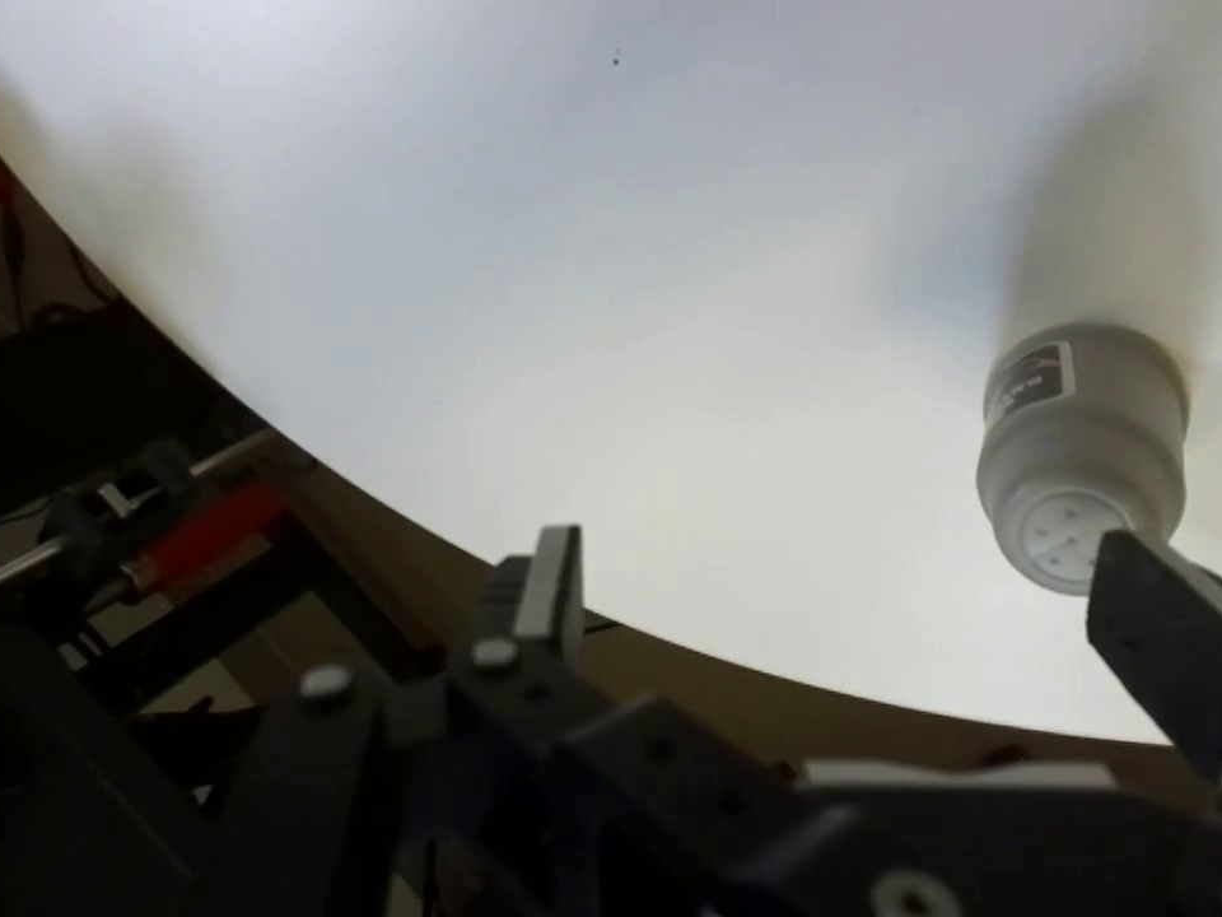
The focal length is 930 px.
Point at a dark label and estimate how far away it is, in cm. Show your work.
Pixel: (1039, 377)
Edges: (990, 396), (1072, 363)
Size in the image = √((1072 − 990)² + (396 − 363)²) = 88 px
Actual size ≈ 2.0 cm
Distance from the camera = focal length × actual size / size in the image = 930 × 2.0 / 88 = 21.1 cm
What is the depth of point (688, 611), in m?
0.333
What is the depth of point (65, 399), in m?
0.452
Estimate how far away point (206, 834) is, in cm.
31.7
